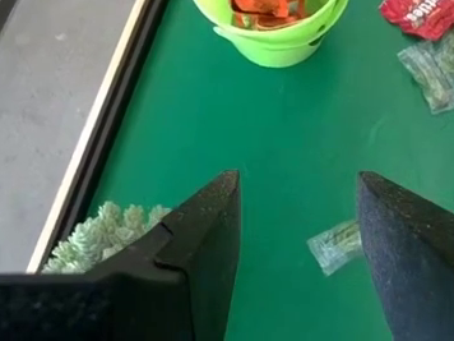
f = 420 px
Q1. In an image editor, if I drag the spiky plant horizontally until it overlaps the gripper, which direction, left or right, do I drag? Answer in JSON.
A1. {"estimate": "right"}

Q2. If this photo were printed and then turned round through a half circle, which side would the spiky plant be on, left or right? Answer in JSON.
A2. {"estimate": "right"}

